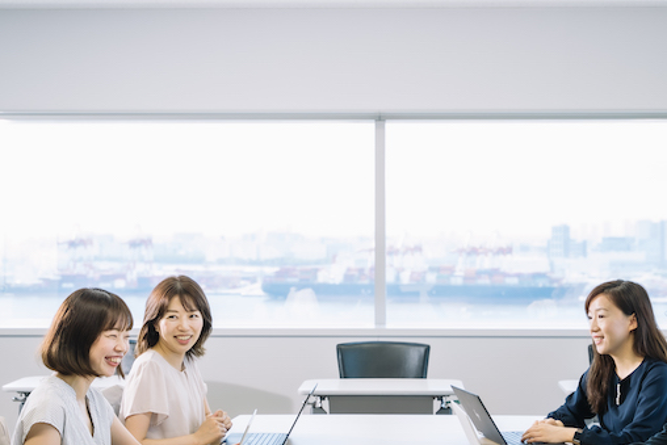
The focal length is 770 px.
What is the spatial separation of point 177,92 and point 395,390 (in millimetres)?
2608

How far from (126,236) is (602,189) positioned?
3266 mm

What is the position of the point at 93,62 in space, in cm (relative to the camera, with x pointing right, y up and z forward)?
(-159, 107, 528)

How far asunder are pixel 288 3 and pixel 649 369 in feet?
11.1

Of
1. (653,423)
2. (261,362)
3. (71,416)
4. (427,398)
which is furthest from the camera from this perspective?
(261,362)

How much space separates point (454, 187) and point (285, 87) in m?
1.32

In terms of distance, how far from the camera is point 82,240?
5.39 meters

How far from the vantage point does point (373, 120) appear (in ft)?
17.2

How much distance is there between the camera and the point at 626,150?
16.9 ft

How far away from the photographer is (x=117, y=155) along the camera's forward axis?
537cm

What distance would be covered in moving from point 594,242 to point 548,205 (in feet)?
1.31

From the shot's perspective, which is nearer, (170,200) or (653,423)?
(653,423)

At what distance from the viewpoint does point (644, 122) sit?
5131mm

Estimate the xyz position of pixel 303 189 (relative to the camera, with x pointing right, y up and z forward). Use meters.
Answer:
(-0.20, 0.22, 5.32)

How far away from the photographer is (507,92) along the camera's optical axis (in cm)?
507

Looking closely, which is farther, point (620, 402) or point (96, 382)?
point (96, 382)

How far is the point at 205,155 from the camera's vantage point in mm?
5346

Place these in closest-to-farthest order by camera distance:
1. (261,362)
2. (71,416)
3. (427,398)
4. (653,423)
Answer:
(71,416) → (653,423) → (427,398) → (261,362)

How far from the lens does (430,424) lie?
3057 millimetres

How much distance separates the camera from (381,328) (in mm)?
5140

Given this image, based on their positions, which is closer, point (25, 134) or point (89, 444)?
point (89, 444)

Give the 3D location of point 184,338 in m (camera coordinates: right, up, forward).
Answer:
(-0.55, -0.43, 2.90)

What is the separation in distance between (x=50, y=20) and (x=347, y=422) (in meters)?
3.63
